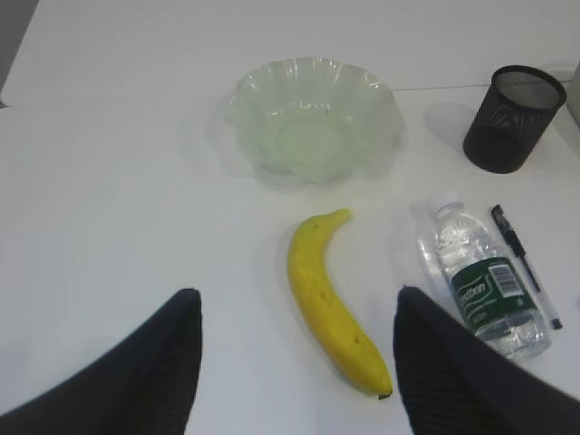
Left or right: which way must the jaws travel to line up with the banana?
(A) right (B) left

(A)

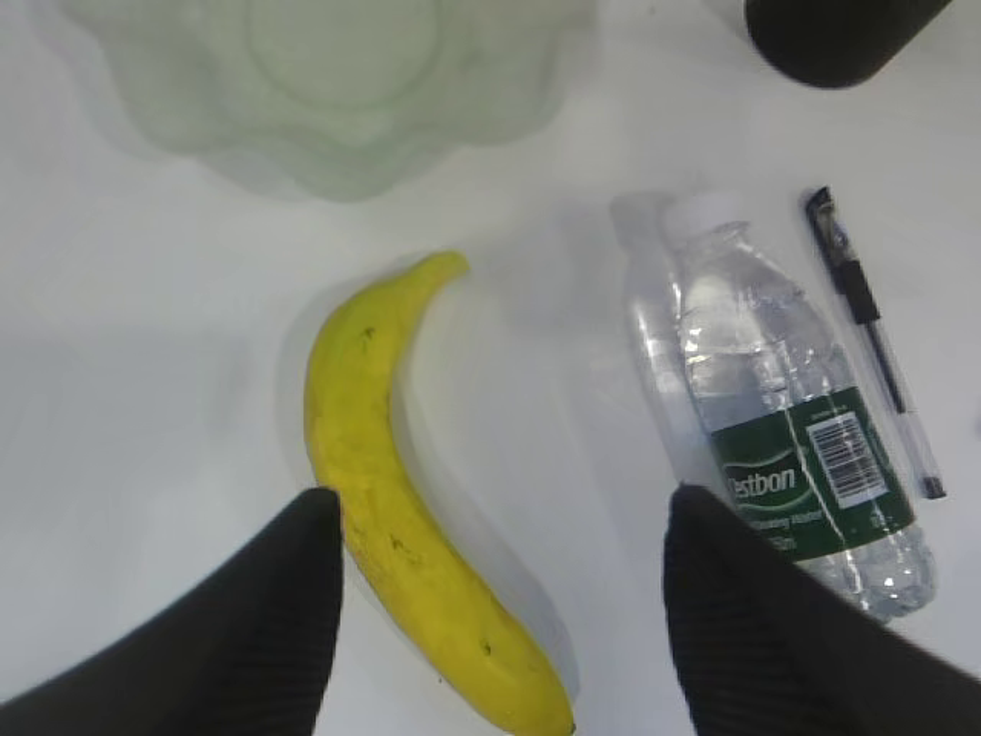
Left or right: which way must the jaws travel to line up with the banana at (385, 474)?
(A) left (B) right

(A)

